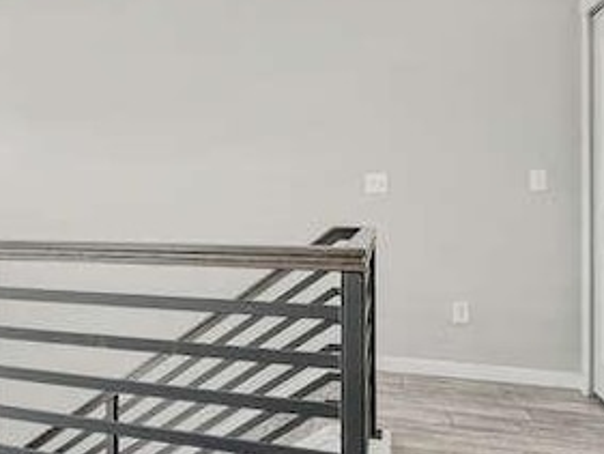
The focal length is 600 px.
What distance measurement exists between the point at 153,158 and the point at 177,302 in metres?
2.82

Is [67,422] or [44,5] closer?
[67,422]

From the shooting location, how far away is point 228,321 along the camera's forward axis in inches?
168

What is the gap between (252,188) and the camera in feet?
13.7

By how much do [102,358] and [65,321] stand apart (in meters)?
0.45

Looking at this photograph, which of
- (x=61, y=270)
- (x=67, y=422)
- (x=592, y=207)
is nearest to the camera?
(x=67, y=422)

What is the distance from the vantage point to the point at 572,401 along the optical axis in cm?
365

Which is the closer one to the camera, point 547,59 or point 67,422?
point 67,422

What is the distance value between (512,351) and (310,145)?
5.54 feet

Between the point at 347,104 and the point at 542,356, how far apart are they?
6.05 ft

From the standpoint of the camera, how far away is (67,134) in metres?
4.41

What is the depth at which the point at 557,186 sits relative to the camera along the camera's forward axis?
12.7 ft

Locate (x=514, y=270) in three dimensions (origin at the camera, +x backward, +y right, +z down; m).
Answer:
(-3.95, 1.16, 0.24)

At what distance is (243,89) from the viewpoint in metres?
4.15

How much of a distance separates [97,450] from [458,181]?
9.27 feet

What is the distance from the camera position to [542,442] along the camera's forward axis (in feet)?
9.89

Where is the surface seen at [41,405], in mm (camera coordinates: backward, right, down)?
(-4607, -2106, 1452)

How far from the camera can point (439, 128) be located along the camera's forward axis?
397 centimetres

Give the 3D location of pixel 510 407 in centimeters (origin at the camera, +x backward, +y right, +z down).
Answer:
(-346, 99, 90)

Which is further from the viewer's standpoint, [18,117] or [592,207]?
[18,117]

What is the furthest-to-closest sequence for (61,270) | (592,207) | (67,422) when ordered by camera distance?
(61,270) > (592,207) > (67,422)

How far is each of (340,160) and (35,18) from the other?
8.68 feet

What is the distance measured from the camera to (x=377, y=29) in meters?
3.99
